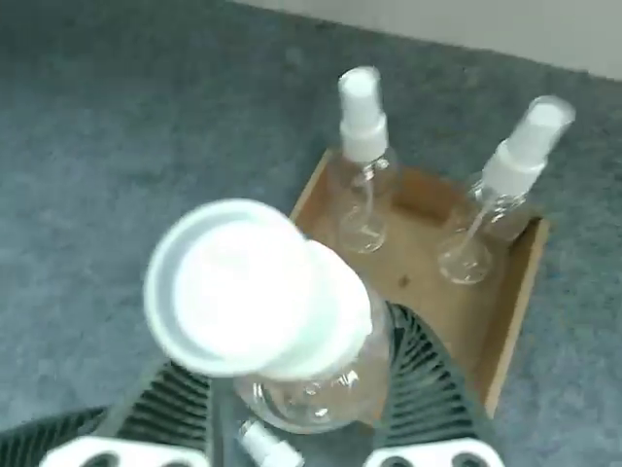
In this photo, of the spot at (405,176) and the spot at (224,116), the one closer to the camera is the spot at (405,176).
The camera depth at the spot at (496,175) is 20.8 centimeters.
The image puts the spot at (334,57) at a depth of 40.1 centimeters.
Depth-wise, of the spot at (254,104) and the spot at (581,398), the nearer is the spot at (581,398).
